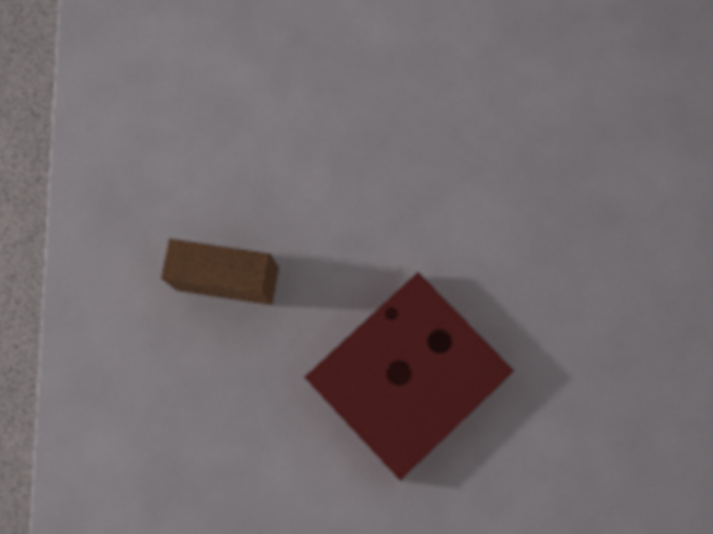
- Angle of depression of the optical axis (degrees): 77 degrees
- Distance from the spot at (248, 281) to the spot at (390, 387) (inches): 5 inches
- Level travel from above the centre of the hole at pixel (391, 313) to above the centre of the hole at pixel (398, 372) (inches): 2 inches
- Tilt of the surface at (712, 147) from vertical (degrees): 90 degrees
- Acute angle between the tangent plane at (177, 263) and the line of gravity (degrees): 90 degrees
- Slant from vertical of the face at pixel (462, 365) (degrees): 90 degrees
